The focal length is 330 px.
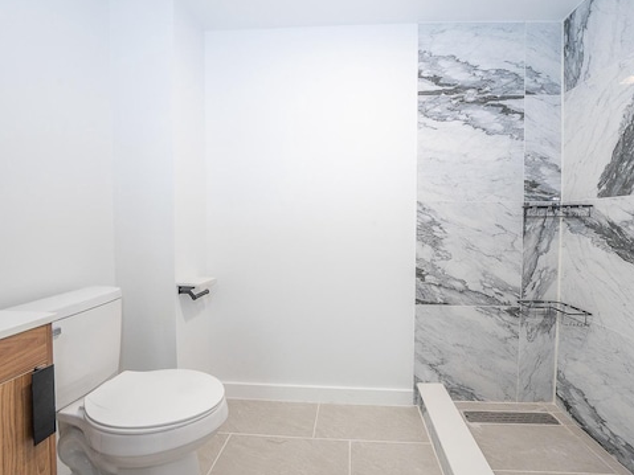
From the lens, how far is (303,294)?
1995 mm

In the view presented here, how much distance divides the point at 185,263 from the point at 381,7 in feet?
5.63

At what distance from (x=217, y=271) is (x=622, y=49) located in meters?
2.33

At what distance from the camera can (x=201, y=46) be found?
1967mm

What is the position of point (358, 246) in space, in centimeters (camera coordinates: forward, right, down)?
(195, 25, 5)

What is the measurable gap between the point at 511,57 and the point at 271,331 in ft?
6.91

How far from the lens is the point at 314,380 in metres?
2.01

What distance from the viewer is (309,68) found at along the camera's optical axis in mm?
1927

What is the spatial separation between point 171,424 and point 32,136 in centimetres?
119

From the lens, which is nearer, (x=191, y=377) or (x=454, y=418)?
(x=191, y=377)

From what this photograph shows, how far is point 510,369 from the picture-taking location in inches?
73.6

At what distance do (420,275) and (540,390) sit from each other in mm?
965

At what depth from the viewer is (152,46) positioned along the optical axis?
5.57 ft

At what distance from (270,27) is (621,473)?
279 cm

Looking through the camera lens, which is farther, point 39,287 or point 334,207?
point 334,207

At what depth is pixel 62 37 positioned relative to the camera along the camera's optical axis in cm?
146

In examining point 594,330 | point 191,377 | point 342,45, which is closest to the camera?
point 191,377

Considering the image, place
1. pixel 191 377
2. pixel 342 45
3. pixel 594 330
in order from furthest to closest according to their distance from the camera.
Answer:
pixel 342 45
pixel 594 330
pixel 191 377

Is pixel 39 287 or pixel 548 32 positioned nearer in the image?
pixel 39 287

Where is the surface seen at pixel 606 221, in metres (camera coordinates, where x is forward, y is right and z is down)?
(1.51, 1.38, -0.08)

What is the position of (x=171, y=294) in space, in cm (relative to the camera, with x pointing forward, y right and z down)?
(172, -73, 29)

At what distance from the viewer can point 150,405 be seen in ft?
3.72

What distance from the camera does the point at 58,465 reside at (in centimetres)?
139
